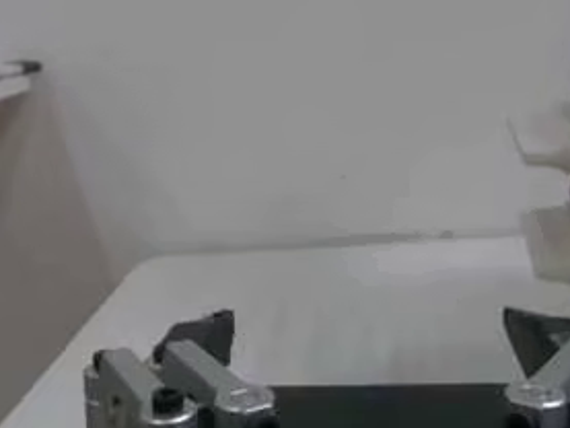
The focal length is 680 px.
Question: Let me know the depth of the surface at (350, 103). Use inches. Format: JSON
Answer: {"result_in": 26.7}

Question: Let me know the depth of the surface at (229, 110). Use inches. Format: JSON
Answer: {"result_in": 27.6}

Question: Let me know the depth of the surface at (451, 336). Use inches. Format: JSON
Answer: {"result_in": 20.7}

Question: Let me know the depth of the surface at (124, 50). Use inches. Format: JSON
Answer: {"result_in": 27.5}

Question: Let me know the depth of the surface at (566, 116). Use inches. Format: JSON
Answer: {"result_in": 12.9}

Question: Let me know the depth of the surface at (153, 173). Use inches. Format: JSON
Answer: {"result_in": 29.1}

